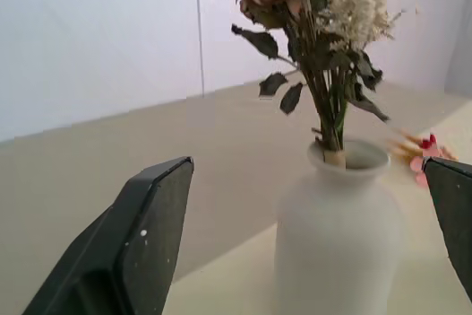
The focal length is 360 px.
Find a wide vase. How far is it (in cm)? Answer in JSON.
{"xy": [340, 231], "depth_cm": 19.4}
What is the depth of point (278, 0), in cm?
16.7
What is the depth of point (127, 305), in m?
0.062
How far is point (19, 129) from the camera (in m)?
0.515
